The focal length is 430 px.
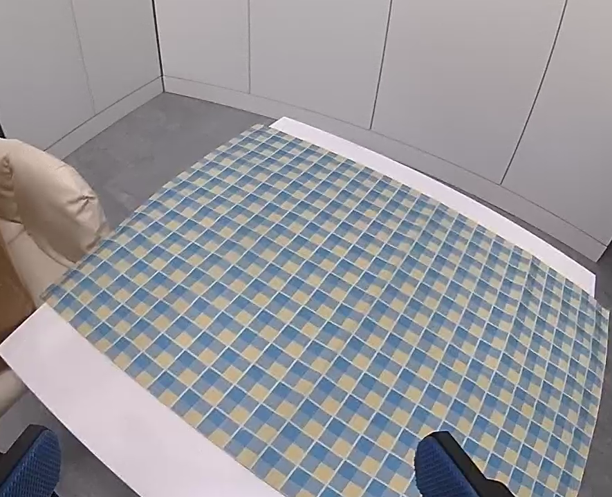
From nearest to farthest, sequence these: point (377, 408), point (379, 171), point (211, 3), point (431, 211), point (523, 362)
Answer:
point (377, 408), point (523, 362), point (431, 211), point (379, 171), point (211, 3)

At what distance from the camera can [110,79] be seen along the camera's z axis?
4.576ft

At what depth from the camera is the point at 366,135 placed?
4.726 ft

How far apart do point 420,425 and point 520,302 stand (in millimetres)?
216

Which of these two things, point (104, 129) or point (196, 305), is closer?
point (196, 305)

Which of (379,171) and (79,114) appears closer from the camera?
(379,171)

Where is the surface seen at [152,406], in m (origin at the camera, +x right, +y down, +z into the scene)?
(-0.132, 0.137, 0.335)

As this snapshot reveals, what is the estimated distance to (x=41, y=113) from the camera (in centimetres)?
117.0

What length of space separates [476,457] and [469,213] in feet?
1.108

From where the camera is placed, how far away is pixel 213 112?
1.584m

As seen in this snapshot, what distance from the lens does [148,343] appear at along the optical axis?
1.235ft

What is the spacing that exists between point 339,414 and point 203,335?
0.487 ft

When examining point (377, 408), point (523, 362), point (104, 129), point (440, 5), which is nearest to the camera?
point (377, 408)

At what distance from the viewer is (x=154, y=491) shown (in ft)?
0.933

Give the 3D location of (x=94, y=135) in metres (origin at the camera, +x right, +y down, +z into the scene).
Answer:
(-0.781, -0.458, 1.442)

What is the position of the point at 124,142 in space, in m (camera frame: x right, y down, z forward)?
(-0.638, -0.402, 1.416)

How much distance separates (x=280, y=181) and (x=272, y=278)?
0.166 m

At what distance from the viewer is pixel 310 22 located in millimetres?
1241

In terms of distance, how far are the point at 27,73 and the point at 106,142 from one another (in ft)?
1.408

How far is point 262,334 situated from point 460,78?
3.565ft

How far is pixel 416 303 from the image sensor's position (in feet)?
1.469

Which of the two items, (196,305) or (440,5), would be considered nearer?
(196,305)

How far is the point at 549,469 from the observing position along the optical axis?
12.90 inches
